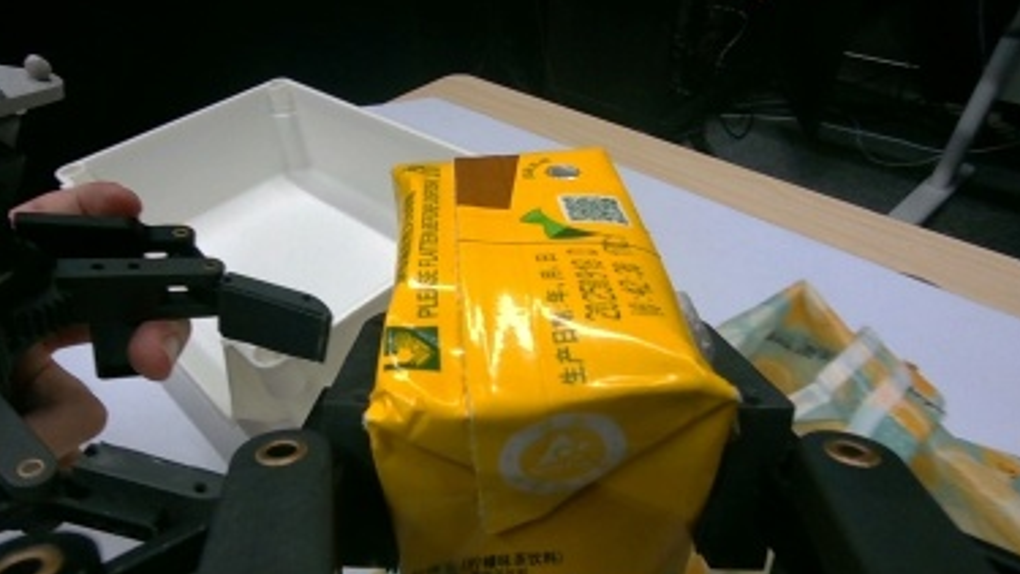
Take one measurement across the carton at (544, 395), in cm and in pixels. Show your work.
True size ≈ 4.1 cm
Edge pixels: (371, 395), (735, 395)
Size in pixels = 735 - 371 = 364 px
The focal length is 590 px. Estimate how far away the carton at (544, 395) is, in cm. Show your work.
Depth = focal length × true size / size in pixels = 590 × 4.1 / 364 = 6.6 cm
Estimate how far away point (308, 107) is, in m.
0.498
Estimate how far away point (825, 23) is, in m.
1.491
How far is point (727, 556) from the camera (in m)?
0.079
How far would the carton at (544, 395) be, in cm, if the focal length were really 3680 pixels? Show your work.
Depth = focal length × true size / size in pixels = 3680 × 4.1 / 364 = 41.5 cm
